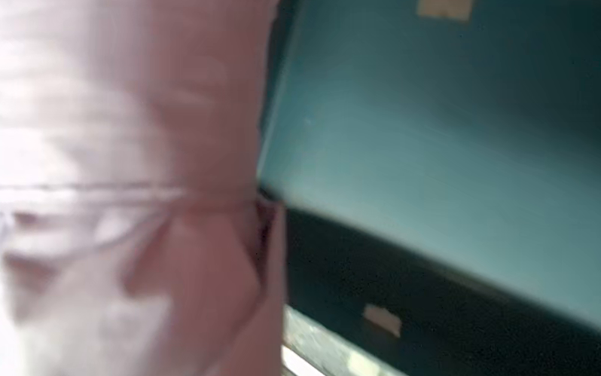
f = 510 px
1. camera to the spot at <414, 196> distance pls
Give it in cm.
28.5
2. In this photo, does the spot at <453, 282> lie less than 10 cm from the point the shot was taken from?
No
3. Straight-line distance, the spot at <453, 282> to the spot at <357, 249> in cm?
4.3
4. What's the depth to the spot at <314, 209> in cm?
29.8
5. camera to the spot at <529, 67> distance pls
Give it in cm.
26.5
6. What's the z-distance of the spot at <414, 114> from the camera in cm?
28.0
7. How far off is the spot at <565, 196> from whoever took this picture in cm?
26.9
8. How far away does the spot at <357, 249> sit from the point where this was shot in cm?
29.3
